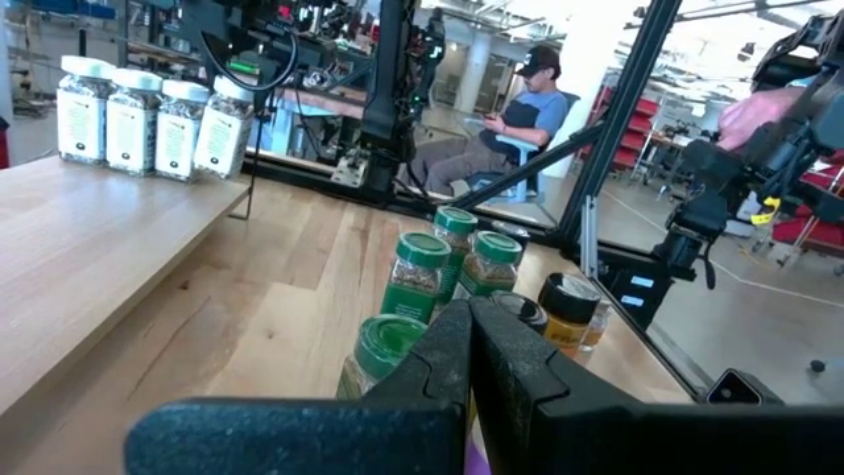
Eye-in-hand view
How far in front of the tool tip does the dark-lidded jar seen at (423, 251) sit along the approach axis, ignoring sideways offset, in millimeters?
approximately 225 mm
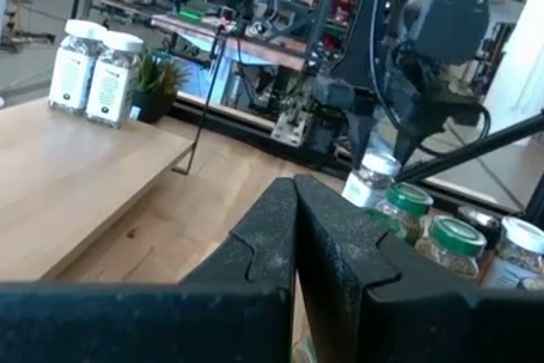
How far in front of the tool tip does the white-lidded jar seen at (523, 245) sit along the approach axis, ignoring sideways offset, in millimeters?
approximately 254 mm
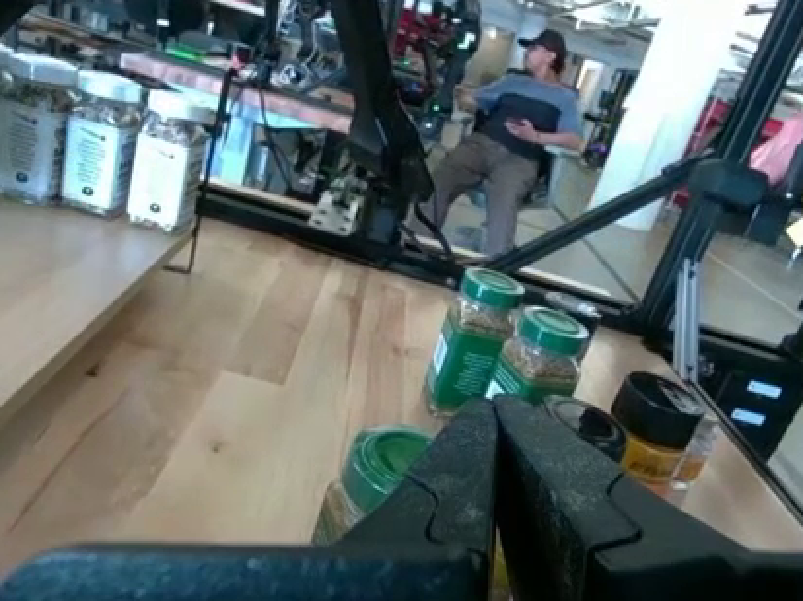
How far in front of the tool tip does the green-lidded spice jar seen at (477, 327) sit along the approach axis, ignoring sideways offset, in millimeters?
approximately 320 mm
